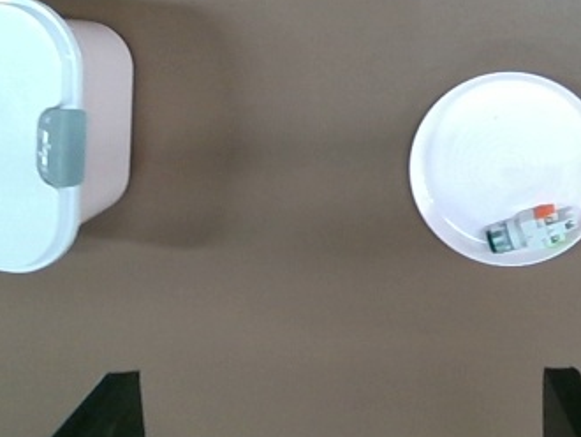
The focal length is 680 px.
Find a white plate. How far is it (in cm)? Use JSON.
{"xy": [511, 141], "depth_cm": 64.4}
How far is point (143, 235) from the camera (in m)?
0.730
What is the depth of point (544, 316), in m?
0.669
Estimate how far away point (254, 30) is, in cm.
67.6
